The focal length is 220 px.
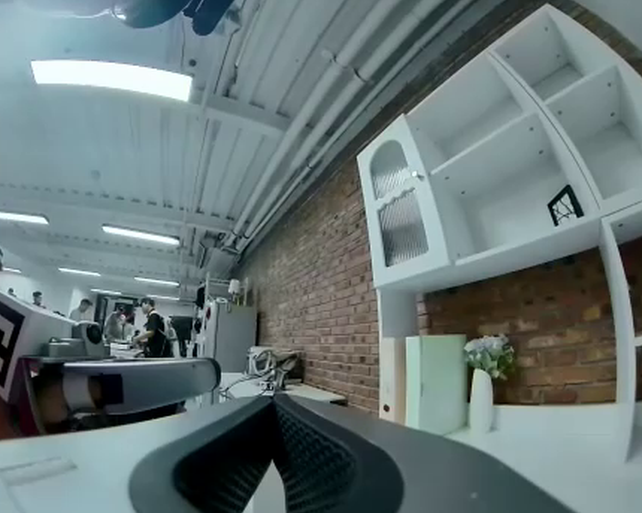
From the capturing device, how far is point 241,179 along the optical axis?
8.269 feet

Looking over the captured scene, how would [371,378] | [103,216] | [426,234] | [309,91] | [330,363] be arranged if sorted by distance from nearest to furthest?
[426,234] < [371,378] < [330,363] < [309,91] < [103,216]

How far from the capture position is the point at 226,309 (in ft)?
8.032

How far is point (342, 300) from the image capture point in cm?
146.0

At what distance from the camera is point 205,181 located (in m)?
2.469

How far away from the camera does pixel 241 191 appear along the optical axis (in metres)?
2.725

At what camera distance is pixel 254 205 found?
93.25 inches

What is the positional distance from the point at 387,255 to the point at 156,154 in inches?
98.51

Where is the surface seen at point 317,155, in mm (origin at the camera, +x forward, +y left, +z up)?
(1826, 13, 827)

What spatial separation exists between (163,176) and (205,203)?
0.699m

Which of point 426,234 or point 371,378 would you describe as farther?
point 371,378

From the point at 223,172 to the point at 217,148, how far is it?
35.9 cm

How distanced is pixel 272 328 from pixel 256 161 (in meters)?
1.807

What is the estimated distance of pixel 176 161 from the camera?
2.106 metres

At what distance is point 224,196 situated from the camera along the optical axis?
2.765 m

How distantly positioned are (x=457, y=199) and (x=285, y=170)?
151.3 cm

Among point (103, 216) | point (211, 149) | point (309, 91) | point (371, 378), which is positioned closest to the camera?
point (371, 378)

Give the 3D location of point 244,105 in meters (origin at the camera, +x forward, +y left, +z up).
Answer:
(1.641, 0.573, 1.263)

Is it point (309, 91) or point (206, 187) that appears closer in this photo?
point (309, 91)

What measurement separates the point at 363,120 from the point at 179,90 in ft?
4.088

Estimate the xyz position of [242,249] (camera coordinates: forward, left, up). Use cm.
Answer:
(342.0, 122.3, 12.5)

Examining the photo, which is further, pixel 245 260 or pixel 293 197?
pixel 245 260

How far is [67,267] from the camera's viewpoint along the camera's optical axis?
2.871 m
